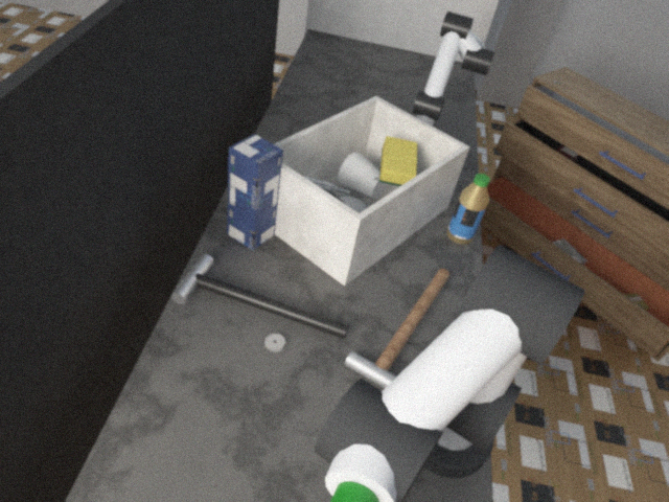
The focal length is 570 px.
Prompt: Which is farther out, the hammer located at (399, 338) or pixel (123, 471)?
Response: The hammer located at (399, 338)

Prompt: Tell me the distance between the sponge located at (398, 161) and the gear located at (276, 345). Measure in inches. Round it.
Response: About 19 inches

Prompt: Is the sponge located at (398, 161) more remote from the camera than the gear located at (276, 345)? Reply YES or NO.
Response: YES

